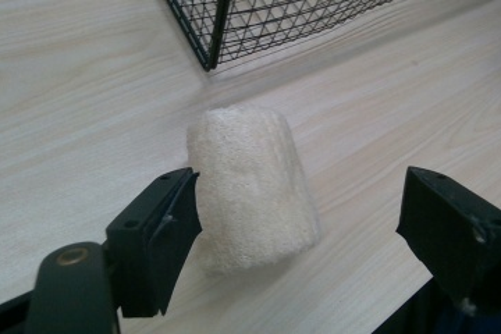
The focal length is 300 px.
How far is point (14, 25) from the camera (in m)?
0.185
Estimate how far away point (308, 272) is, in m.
0.199
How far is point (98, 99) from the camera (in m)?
0.189
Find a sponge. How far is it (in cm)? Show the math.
Pixel: (253, 201)
Edge pixels: (228, 108), (262, 263)
Span in pixels = √((262 − 228)² + (263 − 108)²) = 159 px
True span ≈ 7.4 cm
Distance from the camera = focal length × true span ÷ span in pixels = 300 × 7.4 ÷ 159 = 14.0 cm
